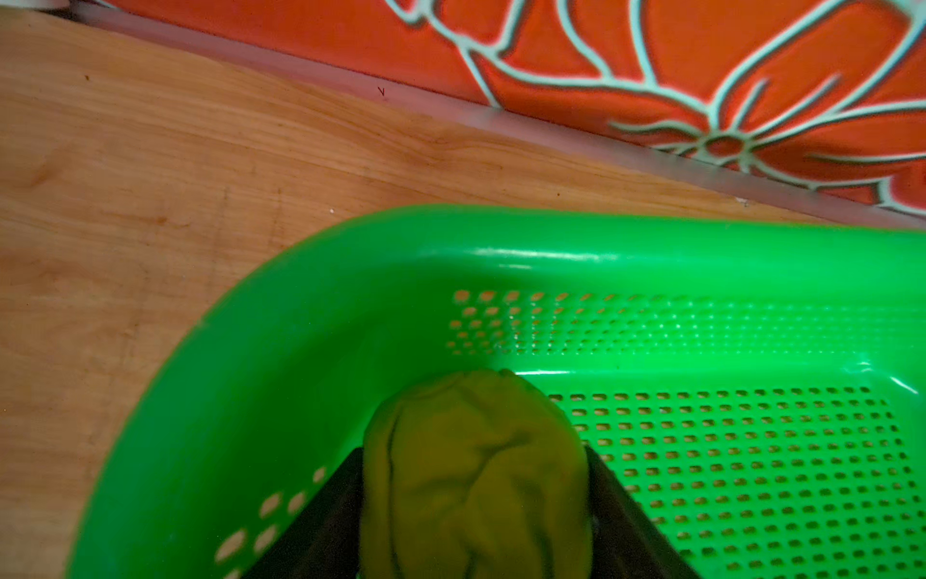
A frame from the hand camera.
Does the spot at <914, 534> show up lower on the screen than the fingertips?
yes
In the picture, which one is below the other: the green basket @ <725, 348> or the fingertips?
the fingertips
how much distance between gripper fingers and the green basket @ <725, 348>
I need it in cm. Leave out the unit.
14.1
